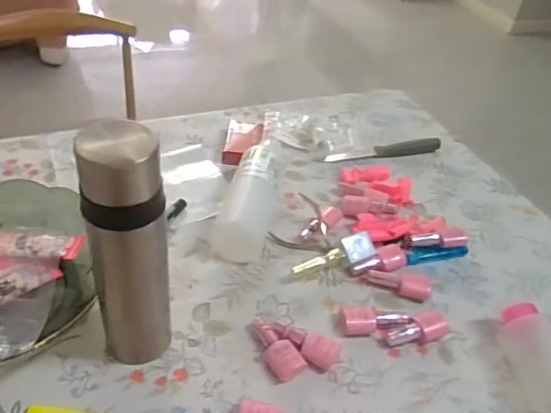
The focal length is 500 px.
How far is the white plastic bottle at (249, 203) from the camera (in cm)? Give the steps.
Endpoints: (271, 144), (228, 262)
Actual span ≈ 16.4 cm
Apparent span = √((271 - 228)² + (262 - 144)²) = 126 px
Distance from the camera = focal length · actual span / apparent span = 500 · 16.4 / 126 = 65.1 cm
